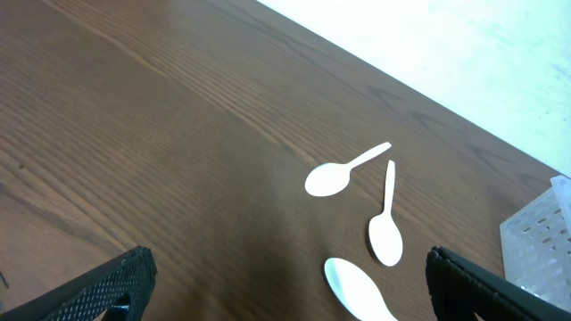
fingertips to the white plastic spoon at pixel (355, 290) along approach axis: 4 inches
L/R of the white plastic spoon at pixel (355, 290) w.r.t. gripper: right
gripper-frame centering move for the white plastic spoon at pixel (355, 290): right by 2 inches, then down by 5 inches
